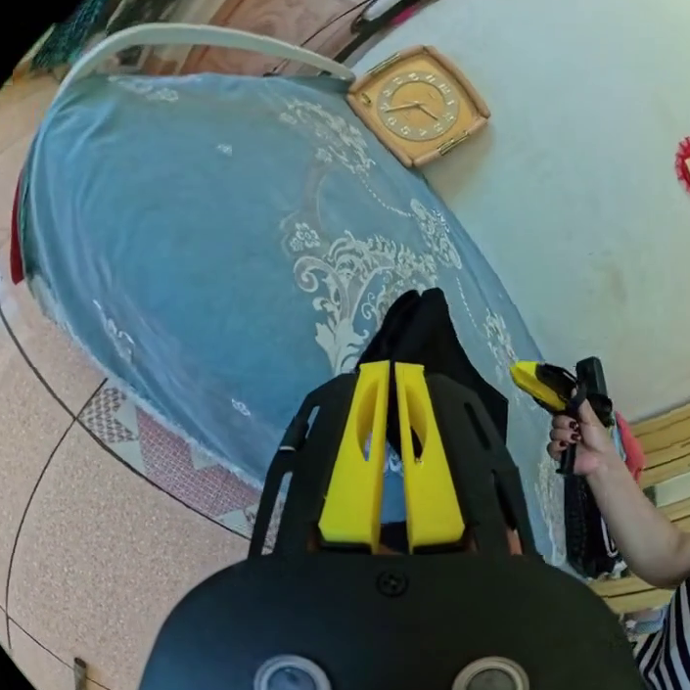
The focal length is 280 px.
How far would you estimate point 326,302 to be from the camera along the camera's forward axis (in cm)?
39.0

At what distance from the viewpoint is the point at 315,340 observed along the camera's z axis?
35.1 centimetres

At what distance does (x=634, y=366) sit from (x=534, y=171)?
1357 millimetres

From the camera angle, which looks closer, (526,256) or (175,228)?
(175,228)

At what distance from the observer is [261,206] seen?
1.241 ft

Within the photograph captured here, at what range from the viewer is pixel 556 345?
1.272 metres

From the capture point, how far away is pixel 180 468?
69.7 centimetres

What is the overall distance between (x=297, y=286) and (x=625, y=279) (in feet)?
5.146

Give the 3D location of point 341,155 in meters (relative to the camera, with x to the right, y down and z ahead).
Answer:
(-0.027, -0.491, 0.628)

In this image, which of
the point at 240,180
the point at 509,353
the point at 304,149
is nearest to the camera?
the point at 240,180

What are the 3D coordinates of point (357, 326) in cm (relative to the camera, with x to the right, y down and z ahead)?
(1.8, -2.8, 41.0)

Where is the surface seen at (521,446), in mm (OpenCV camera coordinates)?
(514, 294, 661)

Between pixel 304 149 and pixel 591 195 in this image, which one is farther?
pixel 591 195

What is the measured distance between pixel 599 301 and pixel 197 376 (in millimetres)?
1665

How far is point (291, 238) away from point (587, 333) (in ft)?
5.261

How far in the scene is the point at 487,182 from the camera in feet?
3.209

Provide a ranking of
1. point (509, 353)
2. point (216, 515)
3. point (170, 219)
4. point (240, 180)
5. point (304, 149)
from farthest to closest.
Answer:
1. point (509, 353)
2. point (216, 515)
3. point (304, 149)
4. point (240, 180)
5. point (170, 219)

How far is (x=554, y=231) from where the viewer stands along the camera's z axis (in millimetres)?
963

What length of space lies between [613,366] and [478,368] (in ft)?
4.559

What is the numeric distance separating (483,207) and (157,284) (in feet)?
4.110

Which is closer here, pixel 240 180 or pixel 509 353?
pixel 240 180

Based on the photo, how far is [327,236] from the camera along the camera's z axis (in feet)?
1.486

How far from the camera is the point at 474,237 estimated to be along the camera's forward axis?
1144mm
